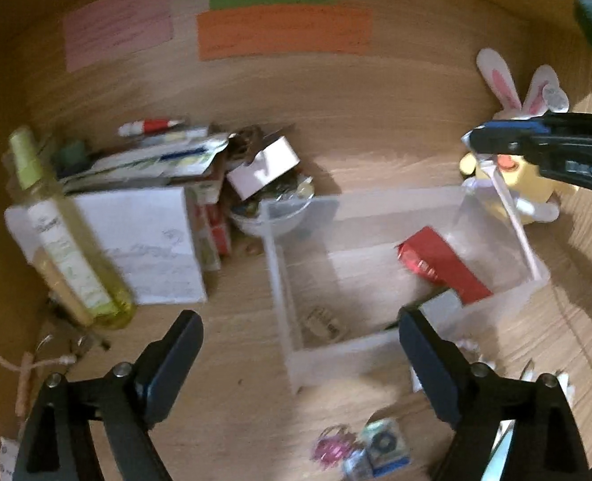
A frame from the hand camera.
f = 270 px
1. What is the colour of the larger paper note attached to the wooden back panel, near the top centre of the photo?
Orange
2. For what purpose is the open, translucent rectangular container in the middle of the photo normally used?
Storing and organising small items
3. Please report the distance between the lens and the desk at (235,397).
approximately 196 mm
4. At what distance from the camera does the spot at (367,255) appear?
approximately 314 mm
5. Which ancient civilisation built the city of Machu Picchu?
The Inca civilisation
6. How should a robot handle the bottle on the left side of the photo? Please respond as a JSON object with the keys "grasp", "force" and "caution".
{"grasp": "Close the fingers around the body of the bottle", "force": "Firm but moderate", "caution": "Lift it slowly and keep it upright, as it may be breakable and may contain liquid"}
